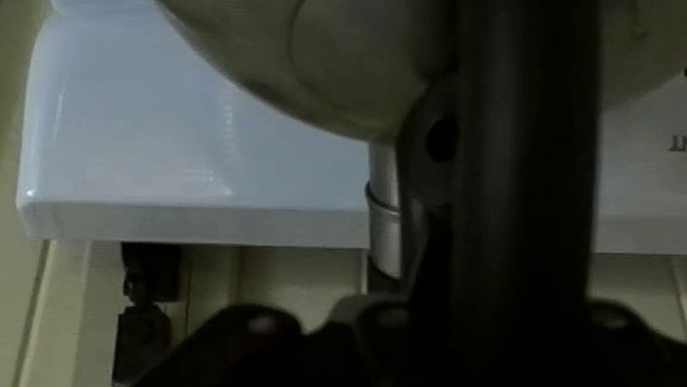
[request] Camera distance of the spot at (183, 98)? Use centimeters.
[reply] 38.1
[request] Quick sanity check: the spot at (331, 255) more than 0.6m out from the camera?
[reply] no
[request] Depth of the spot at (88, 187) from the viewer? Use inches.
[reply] 14.3
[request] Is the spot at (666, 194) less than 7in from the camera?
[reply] no
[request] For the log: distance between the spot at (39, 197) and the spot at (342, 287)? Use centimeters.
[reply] 16.2
